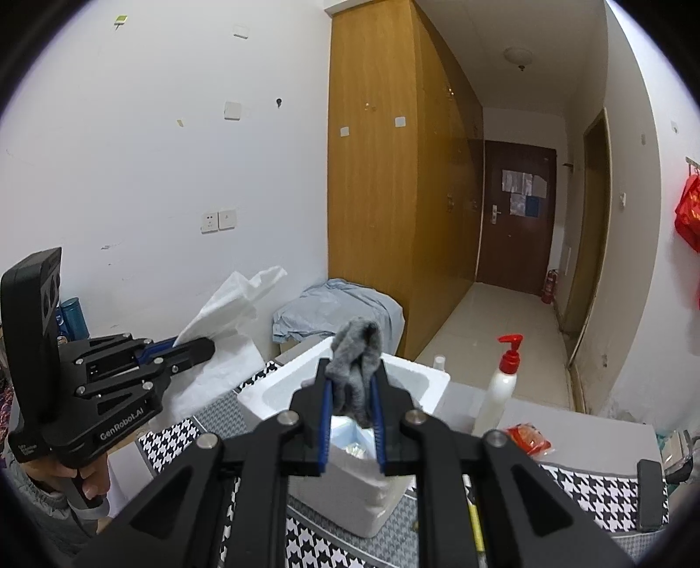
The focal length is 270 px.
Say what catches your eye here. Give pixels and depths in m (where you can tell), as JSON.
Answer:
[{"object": "wooden wardrobe", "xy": [385, 174], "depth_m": 1.331}, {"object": "white foam box", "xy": [406, 375]}, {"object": "red-pump white bottle", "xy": [499, 388], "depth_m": 0.303}, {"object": "crumpled grey cloth", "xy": [357, 362], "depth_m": 0.105}, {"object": "red packet", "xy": [527, 439], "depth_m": 0.317}, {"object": "white tissue", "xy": [231, 306], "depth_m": 0.167}]

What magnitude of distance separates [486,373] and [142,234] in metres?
2.112

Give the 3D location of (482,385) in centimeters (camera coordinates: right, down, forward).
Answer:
(87.5, 58.1, 155.3)

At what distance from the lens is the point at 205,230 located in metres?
1.006

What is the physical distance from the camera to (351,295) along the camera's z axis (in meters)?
1.562

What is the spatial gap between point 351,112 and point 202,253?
113.6cm

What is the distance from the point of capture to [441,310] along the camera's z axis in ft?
7.245

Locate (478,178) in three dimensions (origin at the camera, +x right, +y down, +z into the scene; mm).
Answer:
(1555, -1455, 2759)

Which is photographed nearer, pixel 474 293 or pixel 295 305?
pixel 295 305

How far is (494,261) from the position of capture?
331.8 centimetres

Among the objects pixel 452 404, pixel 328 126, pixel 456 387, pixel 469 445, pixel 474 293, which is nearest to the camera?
pixel 469 445

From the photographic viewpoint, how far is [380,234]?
147.2cm

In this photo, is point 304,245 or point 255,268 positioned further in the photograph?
point 304,245

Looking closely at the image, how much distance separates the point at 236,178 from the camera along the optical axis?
1059 mm

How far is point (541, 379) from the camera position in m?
1.519

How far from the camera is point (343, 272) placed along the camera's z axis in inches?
66.98

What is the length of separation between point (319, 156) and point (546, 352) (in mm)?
2314

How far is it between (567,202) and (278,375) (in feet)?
12.399
